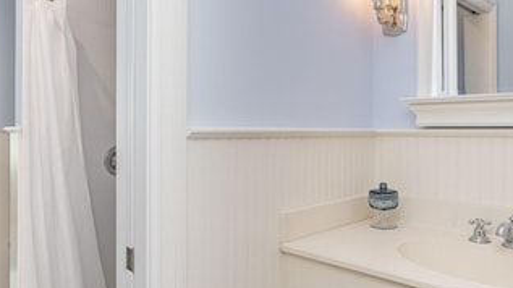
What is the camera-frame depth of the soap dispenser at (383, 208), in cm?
147.8
